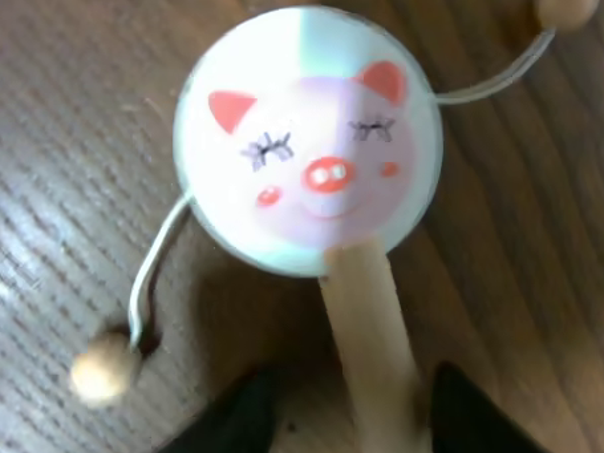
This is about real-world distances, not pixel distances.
distance from point column 45, row 362 to point column 298, row 51 is roughly 8cm
Going straight from point column 112, row 269 to point column 357, row 190 covers 5cm.
Point column 112, row 269 appears at a camera distance of 9cm.
A straight line from point column 194, row 17 to point column 317, row 343 would be 7cm long.
The estimated depth of point column 121, row 365 from the camera is 9cm.
From where the picture was taken, point column 45, row 362 is about 9cm away.
Point column 298, row 51 is at a depth of 7cm.
The distance from the camera to point column 357, row 190 comes out to 7cm.
